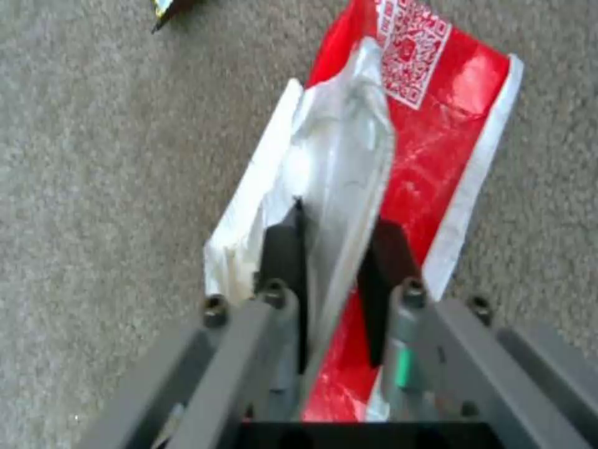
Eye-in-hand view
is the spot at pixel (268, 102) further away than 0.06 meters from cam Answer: Yes.
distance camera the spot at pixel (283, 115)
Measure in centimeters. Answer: Its depth is about 13.1 centimeters.
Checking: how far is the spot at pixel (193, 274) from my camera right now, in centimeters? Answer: About 15.1 centimeters.
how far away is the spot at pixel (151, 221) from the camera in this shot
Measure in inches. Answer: It's about 6.0 inches away.
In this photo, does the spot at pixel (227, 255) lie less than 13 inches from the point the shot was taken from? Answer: Yes.
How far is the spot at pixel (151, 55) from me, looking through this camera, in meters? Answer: Depth: 0.147 meters.
